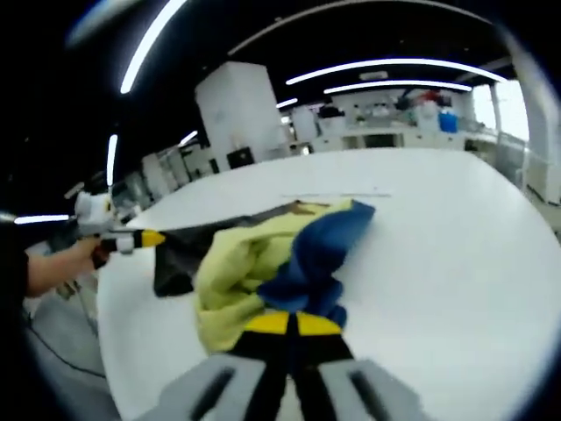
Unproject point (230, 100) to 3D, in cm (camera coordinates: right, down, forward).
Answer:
(-91.0, -201.8, 229.1)

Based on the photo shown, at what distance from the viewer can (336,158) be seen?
78.4cm

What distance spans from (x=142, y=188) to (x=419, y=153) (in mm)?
6188

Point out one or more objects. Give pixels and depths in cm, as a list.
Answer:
- blue sleeve (316, 254): 15.0 cm

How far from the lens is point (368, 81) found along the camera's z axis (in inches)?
166.75

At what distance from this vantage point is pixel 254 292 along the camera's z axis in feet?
0.601

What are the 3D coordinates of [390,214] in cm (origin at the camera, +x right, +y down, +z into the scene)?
(17.8, -2.4, 28.3)

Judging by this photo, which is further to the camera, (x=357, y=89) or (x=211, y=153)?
(x=357, y=89)

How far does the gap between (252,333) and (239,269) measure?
0.097 m

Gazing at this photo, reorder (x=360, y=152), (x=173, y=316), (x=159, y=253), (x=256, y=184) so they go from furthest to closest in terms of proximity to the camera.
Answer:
(x=360, y=152) → (x=256, y=184) → (x=159, y=253) → (x=173, y=316)

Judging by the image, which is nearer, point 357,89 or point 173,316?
point 173,316

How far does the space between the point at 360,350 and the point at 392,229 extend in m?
0.189

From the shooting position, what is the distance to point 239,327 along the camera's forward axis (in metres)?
0.155

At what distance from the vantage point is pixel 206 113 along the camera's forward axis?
258.0 centimetres

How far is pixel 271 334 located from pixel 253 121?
10.043 ft

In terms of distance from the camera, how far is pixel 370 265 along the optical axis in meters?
0.204

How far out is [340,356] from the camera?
2.57 inches

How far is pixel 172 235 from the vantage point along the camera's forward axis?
29.2 cm
